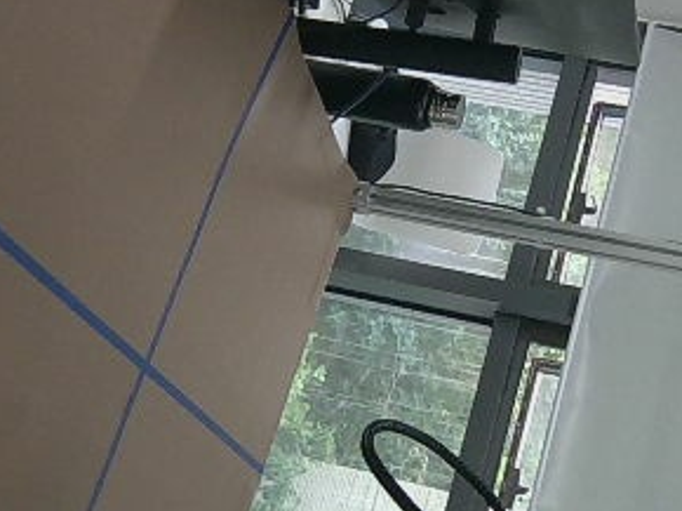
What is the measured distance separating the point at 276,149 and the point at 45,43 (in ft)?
1.436

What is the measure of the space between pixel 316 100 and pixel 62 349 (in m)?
0.510

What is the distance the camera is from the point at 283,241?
126.8 centimetres

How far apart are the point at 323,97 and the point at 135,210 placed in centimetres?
51.6

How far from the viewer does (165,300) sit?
1.018 m

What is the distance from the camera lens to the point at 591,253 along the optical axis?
4.507 feet

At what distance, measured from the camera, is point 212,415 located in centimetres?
117.6

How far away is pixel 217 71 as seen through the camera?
1022mm

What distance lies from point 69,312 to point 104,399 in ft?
0.376

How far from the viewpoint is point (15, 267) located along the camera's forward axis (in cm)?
78.9

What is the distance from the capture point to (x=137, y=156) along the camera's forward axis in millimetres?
920

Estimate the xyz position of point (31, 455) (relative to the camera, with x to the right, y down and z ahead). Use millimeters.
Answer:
(-233, 153, 857)

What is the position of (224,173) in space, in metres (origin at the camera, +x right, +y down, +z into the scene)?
(-0.111, -0.079, 1.082)

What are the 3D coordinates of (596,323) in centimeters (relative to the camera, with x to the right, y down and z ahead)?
(63.7, 17.0, 267.9)

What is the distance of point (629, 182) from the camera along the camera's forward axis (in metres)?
2.850

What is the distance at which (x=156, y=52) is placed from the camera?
91.5cm

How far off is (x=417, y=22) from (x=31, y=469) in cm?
66.9
